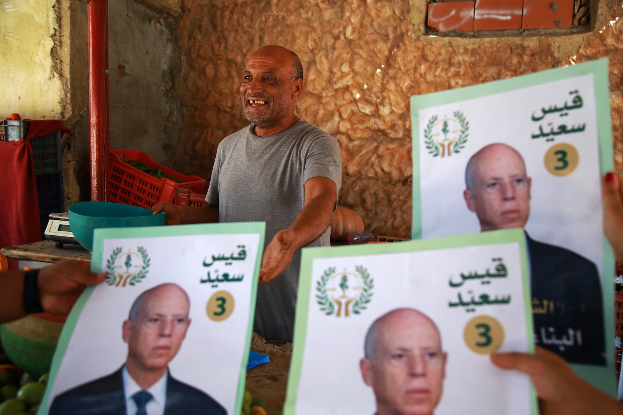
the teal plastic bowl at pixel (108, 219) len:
1.1 feet.
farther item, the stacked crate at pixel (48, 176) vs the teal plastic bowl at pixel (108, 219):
The stacked crate.
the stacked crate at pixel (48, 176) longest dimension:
1.8 feet.
